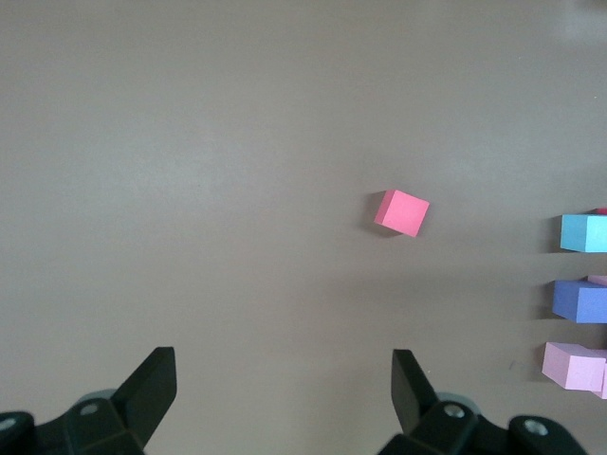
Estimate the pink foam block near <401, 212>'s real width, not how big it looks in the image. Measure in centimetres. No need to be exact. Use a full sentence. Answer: The pink foam block near <401, 212> has a width of 7 centimetres.
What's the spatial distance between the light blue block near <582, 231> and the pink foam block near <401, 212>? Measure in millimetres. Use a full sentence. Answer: Measured point to point, the light blue block near <582, 231> and the pink foam block near <401, 212> are 312 millimetres apart.
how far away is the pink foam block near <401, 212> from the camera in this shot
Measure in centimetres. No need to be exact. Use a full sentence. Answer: From where the picture was taken, the pink foam block near <401, 212> is about 59 centimetres away.
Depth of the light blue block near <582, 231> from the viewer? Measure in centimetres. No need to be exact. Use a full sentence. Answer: The estimated depth of the light blue block near <582, 231> from the camera is 61 centimetres.
